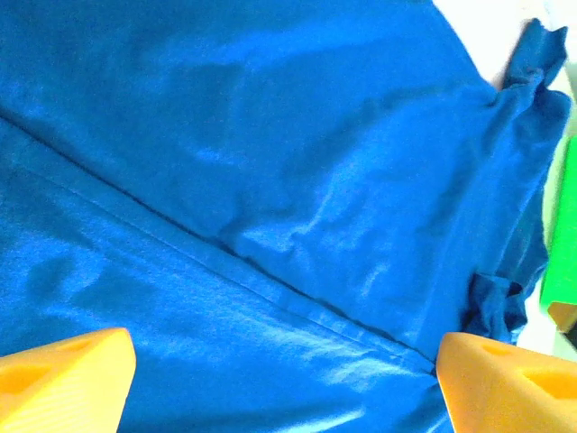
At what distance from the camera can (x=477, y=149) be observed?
333 mm

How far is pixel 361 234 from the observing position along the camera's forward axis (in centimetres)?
24.1

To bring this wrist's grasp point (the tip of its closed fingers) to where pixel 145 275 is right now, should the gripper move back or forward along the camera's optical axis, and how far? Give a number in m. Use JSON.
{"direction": "forward", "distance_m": 0.058}

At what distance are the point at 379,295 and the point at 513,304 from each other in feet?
0.847

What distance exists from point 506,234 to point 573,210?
24.0 cm

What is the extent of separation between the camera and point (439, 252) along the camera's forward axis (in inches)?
12.13

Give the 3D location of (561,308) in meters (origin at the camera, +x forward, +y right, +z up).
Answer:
(0.360, 0.286, -0.092)

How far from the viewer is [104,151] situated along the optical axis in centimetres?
13.7

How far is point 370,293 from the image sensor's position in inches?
10.03

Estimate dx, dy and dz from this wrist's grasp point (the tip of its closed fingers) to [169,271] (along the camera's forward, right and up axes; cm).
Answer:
(6.5, -5.1, 1.1)

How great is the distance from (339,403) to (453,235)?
182 mm

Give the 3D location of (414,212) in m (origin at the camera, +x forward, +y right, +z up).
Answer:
(0.278, 0.103, 0.006)

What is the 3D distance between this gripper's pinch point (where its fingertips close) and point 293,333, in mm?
124

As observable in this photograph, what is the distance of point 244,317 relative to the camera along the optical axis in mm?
188

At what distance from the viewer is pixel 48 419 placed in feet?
0.206

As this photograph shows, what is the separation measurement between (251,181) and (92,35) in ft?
0.293

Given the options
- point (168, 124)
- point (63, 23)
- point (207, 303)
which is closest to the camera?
point (63, 23)

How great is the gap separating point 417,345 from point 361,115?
8.00 inches

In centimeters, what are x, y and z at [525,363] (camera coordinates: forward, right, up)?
(7.2, 5.0, -3.0)

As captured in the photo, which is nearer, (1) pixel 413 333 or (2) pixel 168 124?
(2) pixel 168 124

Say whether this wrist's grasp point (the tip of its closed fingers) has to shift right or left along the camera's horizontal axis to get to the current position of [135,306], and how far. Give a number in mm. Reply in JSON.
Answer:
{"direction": "left", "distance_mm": 63}

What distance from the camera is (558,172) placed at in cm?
54.9

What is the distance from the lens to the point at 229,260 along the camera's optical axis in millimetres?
175

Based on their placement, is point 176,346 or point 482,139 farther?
point 482,139

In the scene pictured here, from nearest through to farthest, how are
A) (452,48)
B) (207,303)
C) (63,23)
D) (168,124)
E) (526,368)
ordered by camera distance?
(526,368) → (63,23) → (168,124) → (207,303) → (452,48)

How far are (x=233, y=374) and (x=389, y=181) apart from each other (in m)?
0.164
